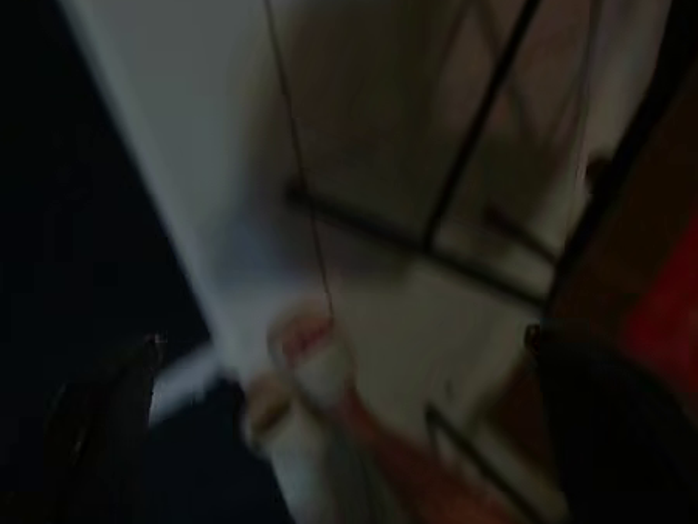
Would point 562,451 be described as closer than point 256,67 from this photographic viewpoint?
Yes

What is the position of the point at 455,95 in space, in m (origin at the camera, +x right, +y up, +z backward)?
(0.144, 0.229, -0.880)

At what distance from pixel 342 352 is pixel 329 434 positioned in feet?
0.673

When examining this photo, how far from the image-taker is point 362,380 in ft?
3.368

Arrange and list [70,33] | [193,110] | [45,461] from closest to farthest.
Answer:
[45,461]
[70,33]
[193,110]

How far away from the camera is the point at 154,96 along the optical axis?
59.5 centimetres

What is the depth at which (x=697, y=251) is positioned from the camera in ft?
1.359

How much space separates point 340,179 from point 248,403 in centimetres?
33.2

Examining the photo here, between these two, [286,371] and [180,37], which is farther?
[286,371]

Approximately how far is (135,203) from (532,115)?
2.094 ft

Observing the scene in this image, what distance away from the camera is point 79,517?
0.238 feet

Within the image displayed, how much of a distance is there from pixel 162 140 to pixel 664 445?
605 mm

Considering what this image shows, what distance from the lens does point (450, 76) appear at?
2.833 ft

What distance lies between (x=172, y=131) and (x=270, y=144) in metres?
0.132

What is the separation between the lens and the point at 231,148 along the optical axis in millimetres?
689

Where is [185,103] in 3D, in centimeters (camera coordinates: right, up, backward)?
(-16.6, 16.0, -62.1)

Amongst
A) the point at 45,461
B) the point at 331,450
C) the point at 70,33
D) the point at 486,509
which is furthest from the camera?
the point at 331,450

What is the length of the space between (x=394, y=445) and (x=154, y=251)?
1.415 feet

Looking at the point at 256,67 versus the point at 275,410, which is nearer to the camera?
the point at 256,67

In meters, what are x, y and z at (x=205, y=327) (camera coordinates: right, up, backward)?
(-0.180, -0.083, -0.774)

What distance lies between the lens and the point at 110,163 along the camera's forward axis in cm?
59.1

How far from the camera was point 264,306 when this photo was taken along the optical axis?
825mm

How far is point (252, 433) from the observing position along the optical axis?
2.853 ft
